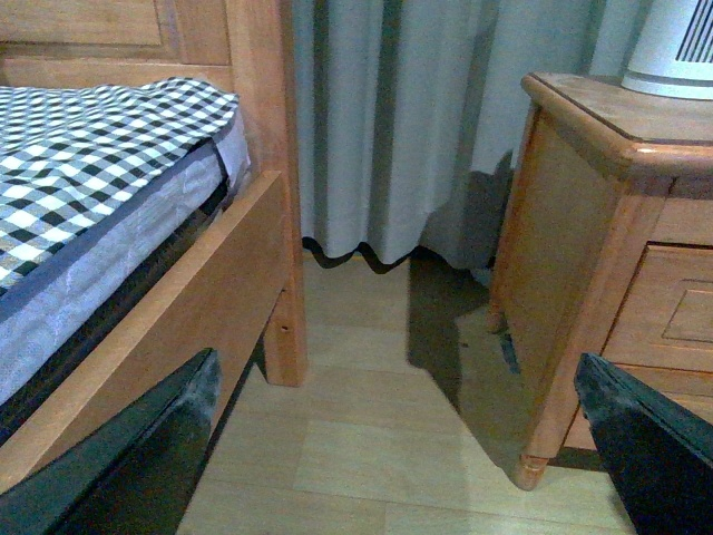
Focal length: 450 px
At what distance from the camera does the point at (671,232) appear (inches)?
15 in

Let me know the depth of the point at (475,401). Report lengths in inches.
29 in

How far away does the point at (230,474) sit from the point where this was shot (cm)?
63 cm

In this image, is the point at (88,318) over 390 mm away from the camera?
no

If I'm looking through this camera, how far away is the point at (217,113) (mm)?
433 mm

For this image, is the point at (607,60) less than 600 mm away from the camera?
no

